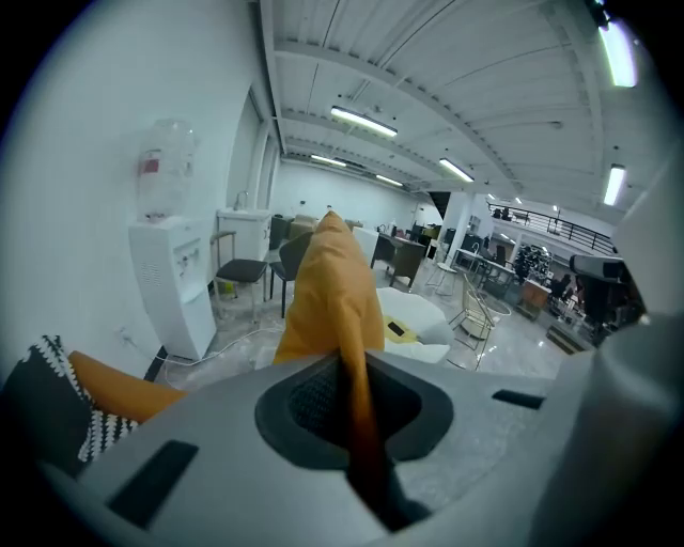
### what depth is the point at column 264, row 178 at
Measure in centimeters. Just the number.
340.5

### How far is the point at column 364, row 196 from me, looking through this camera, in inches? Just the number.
202.8

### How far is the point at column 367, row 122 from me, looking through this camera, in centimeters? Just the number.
201.1

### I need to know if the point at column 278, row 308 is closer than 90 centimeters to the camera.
nope

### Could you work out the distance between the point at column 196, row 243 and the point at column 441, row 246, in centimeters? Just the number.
556.4

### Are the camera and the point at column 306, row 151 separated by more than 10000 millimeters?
nope

